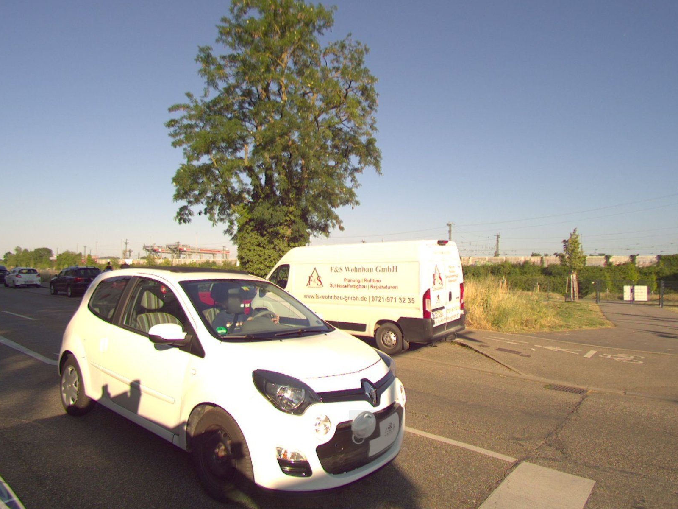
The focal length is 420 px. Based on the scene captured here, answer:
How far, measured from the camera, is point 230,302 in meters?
4.21

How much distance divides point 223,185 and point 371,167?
7.41 m

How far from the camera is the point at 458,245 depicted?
34.1ft

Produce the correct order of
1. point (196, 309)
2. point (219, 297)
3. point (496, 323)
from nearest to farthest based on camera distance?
point (219, 297) → point (196, 309) → point (496, 323)

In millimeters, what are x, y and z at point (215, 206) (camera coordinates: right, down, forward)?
(-6646, -2533, 22284)

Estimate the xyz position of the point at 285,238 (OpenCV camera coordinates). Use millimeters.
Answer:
(-2836, -848, 22058)

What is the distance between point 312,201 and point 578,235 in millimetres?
23842

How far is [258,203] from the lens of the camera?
21.3 metres

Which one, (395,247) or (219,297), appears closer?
(219,297)

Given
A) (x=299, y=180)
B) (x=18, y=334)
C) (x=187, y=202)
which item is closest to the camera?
(x=18, y=334)

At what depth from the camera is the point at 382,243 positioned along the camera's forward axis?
9567mm

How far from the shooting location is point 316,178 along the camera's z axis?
2001 centimetres

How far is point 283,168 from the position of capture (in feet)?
67.5

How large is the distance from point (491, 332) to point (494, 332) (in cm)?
9

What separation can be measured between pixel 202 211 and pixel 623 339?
20.3 metres

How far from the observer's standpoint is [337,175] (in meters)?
23.4

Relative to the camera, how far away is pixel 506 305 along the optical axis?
13573mm

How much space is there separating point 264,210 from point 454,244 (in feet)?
45.0

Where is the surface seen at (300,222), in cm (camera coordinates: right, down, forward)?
(-200, -161, 2145)

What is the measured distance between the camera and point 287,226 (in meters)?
21.7

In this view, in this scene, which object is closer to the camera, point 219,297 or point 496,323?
point 219,297

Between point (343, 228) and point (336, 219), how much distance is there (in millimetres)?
615

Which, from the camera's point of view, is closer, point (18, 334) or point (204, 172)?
point (18, 334)
